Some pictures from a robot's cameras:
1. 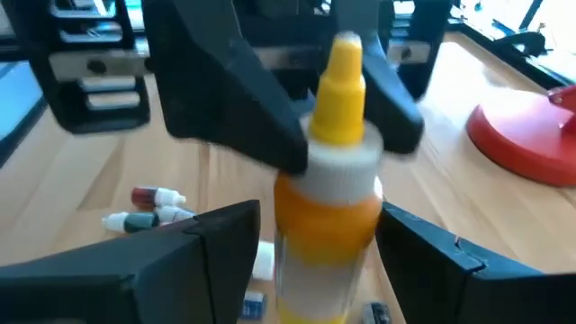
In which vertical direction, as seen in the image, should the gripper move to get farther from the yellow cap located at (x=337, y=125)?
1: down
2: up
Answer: 1: down
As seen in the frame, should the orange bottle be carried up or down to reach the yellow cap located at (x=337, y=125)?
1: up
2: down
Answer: 1: up
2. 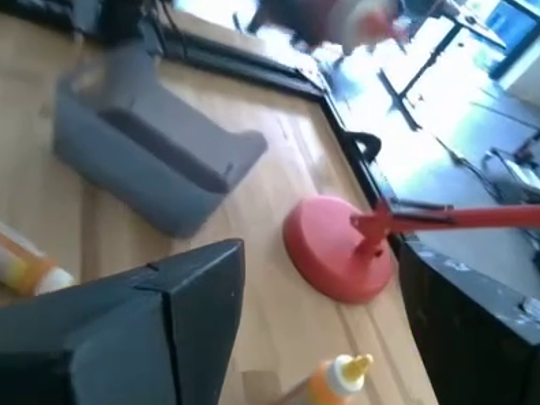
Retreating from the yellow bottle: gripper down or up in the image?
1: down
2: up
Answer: 2: up
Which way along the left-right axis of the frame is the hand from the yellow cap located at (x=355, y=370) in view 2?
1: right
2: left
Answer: 2: left
